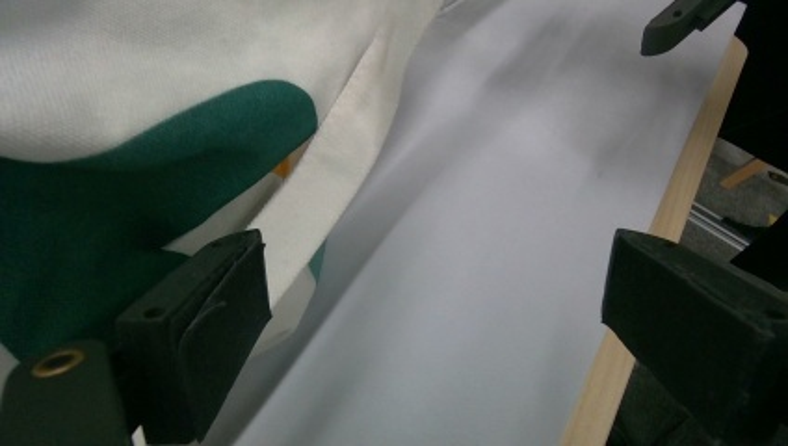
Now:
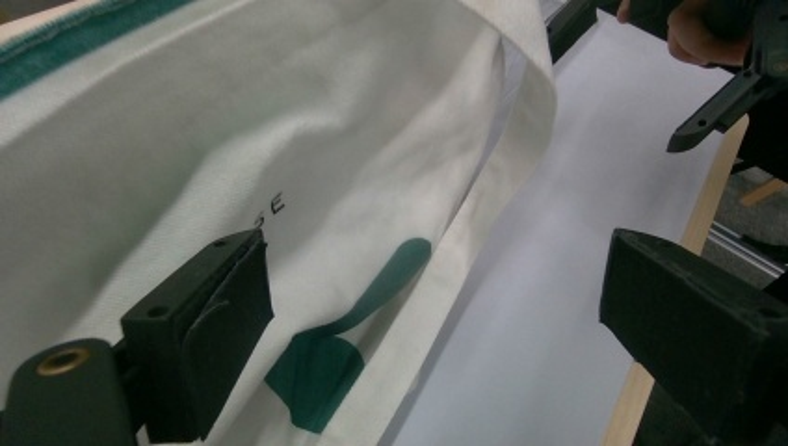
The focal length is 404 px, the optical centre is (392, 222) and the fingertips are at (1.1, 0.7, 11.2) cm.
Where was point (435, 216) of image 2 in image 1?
[323, 64]
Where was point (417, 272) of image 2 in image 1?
[296, 148]
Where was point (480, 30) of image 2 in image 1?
out of view
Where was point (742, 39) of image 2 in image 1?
out of view
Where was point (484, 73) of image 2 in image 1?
out of view
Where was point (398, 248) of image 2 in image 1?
[245, 85]
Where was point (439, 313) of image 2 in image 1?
[328, 210]
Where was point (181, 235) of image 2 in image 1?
out of view
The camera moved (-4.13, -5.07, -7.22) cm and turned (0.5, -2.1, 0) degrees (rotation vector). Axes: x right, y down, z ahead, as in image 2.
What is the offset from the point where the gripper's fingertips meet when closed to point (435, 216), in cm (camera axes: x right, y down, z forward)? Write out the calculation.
In image 1: (323, 64)
Lens distortion: small
Without the rotation = (323, 64) rotated by (-0.5, 2.1, 0) degrees = (338, 69)
Shift in y = 69 - 216 = -147 px
Pixels from centre = 69 - 222 = -153 px
Depth = (focal length × move down - pixels from centre × move ahead) / shift = (404 × (-5.07) - (-153) × (-7.22)) / (-147) = (-2048.28 - 1104.66) / (-147) = -3152.94 / (-147) = 21.4 cm
Right of the camera = (x - centre x) × depth / focal length = (435 - 392) × 21.4 / 404 = 2.3 cm
Down from the camera = (y - centre y) × depth / focal length = (216 - 222) × 21.4 / 404 = -0.3 cm
From the fingertips = (right, down, depth) - fingertips = (2.3, -0.3, 21.4) - (1.1, 0.7, 11.2) = (1.2, -1.0, 10.2) cm
Between the fingers? no
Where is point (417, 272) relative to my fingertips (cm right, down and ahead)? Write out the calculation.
In image 1: (296, 148)
Lens distortion: small
Without the rotation = (296, 148) rotated by (-0.5, 2.1, 0) degrees = (312, 152)
Shift in y = 152 - 272 = -120 px
Pixels from centre = 152 - 222 = -70 px
Depth = (focal length × move down - pixels from centre × move ahead) / shift = (404 × (-5.07) - (-70) × (-7.22)) / (-120) = (-2048.28 - 505.4) / (-120) = -2553.68 / (-120) = 21.3 cm
Right of the camera = (x - centre x) × depth / focal length = (417 - 392) × 21.3 / 404 = 1.3 cm
Down from the camera = (y - centre y) × depth / focal length = (272 - 222) × 21.3 / 404 = 2.6 cm
From the fingertips = (right, down, depth) - fingertips = (1.3, 2.6, 21.3) - (1.1, 0.7, 11.2) = (0.2, 1.9, 10.1) cm
Between the fingers? no
